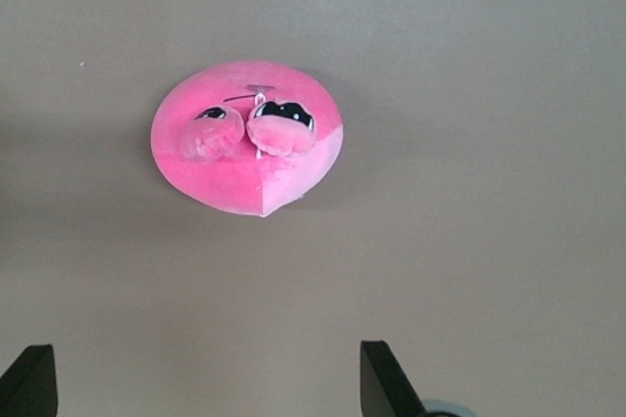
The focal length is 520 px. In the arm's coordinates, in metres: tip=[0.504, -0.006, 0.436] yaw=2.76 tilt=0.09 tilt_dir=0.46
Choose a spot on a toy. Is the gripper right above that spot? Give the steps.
Toy: pixel (247, 138)
Going straight down, the gripper lands at: (248, 170)
Offset right in the image ≈ 0.000 m
Offset up in the image ≈ 0.029 m
Image right, in the arm's axes = (cos(yaw), sin(yaw)) = (cos(2.76), sin(2.76)) = (-0.928, 0.372)
Image up, in the arm's axes = (-sin(yaw), cos(yaw)) = (-0.372, -0.928)
Move = offset right · image right + offset up · image up = 0.000 · (-0.928, 0.372) + 0.029 · (-0.372, -0.928) = (-0.011, -0.027) m
Goal = tip + move = (0.504, -0.006) + (-0.011, -0.027) = (0.493, -0.033) m
Length of the move = √((-0.011)² + (-0.027)²) = 0.029 m
Lined up (within 0.02 m)? 0.029 ≥ 0.02, so no
